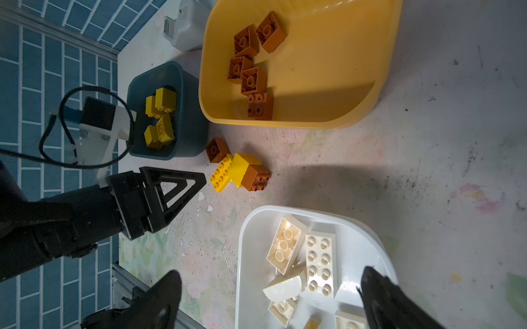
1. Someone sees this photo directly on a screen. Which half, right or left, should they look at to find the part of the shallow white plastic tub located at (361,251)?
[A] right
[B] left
A
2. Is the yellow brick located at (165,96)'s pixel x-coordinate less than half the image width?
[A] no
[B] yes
B
